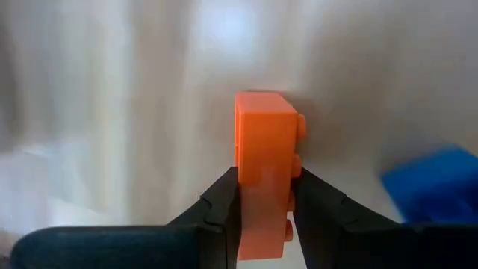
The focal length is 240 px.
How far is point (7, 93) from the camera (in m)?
0.14
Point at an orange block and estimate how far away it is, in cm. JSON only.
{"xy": [263, 160], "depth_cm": 8.4}
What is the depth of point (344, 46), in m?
0.10
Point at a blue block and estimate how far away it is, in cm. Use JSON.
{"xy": [437, 173], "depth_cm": 9.2}
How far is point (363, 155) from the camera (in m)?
0.11
